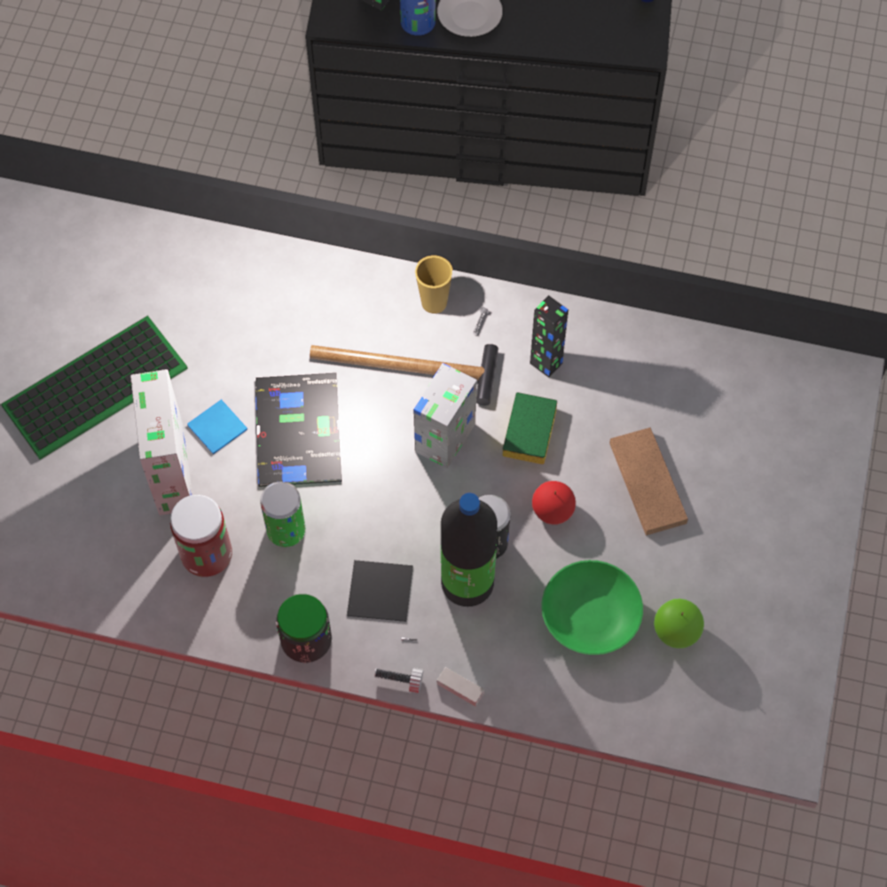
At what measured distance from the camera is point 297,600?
2.79 metres

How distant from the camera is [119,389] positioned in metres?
3.07

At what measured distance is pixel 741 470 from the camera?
3.01 m

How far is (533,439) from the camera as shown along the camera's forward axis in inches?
118.17

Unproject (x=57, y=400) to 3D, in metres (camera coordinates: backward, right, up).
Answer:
(-3.054, -0.667, 0.074)

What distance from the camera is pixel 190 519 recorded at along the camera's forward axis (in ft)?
9.21

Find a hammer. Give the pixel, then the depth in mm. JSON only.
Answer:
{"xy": [417, 365], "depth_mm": 3076}

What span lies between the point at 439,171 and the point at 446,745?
144.6 centimetres

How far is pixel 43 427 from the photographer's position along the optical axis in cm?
302.9

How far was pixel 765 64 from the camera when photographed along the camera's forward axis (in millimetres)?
4542

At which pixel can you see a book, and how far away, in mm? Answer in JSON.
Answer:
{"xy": [298, 429], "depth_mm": 3035}

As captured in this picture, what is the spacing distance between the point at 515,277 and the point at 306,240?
391mm

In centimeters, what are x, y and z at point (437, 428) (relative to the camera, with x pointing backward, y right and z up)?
(-290.1, -0.9, 2.4)

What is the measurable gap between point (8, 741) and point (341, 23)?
2.03 m

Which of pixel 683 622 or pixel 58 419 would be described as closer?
pixel 683 622

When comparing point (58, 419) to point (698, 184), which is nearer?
point (58, 419)

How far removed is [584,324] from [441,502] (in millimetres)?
433

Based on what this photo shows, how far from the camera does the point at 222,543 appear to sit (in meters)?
2.85

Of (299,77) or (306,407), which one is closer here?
(306,407)
